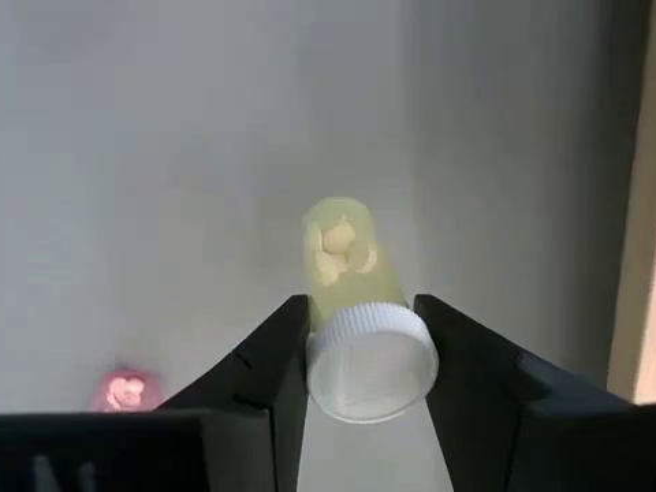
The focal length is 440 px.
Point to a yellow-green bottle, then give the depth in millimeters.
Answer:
[354, 315], 85 millimeters

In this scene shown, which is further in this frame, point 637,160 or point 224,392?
point 637,160

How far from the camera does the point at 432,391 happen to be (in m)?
0.097

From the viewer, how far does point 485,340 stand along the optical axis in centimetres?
8.1

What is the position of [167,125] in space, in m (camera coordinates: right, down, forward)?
(-0.050, -0.037, 0.137)

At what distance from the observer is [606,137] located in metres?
0.154

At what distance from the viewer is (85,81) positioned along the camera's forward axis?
0.428 feet

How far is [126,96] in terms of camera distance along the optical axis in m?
0.133

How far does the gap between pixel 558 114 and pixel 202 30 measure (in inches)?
4.63

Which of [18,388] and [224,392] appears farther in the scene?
[18,388]

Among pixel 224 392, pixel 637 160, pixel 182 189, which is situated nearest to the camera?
pixel 224 392

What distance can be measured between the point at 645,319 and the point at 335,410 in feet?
0.333

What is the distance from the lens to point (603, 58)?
0.144 m

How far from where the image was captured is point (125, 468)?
36mm

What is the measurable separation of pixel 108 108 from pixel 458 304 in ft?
0.455

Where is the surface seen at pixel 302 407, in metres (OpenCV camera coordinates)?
(-0.005, 0.032, 0.088)

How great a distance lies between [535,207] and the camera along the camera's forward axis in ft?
0.528
